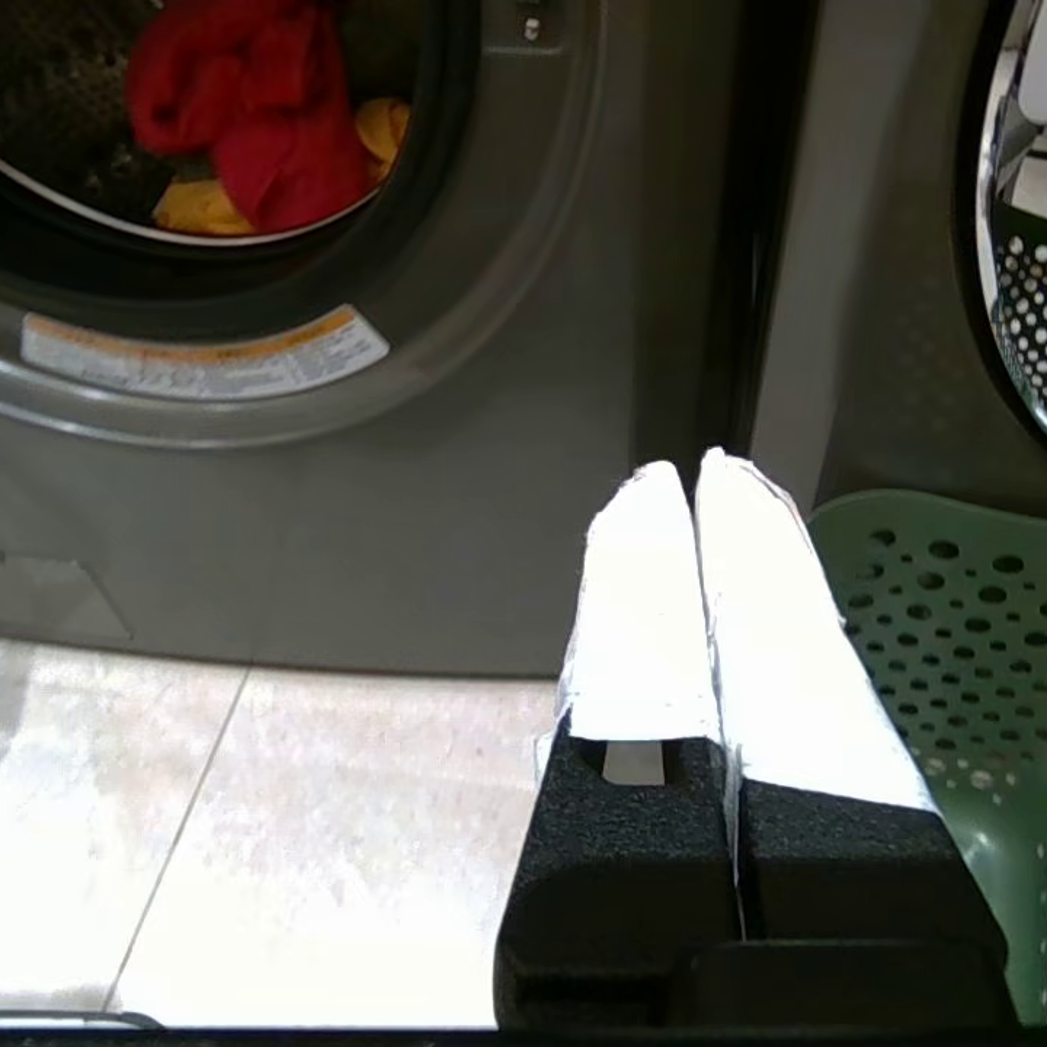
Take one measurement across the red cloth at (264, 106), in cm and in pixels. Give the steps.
Physical size: about 15.0 cm
Edge pixels: (135, 135), (346, 89)
Size in the image = sqrt((346 - 135)^2 + (135 - 89)^2) = 216 px
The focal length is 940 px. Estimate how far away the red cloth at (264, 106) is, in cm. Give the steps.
Depth = focal length * physical size / size in the image = 940 * 15.0 / 216 = 65.3 cm
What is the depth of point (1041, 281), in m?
0.43
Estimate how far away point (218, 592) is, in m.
0.74
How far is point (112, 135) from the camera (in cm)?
73.7
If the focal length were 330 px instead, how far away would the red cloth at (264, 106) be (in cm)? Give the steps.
Depth = focal length * physical size / size in the image = 330 * 15.0 / 216 = 22.9 cm
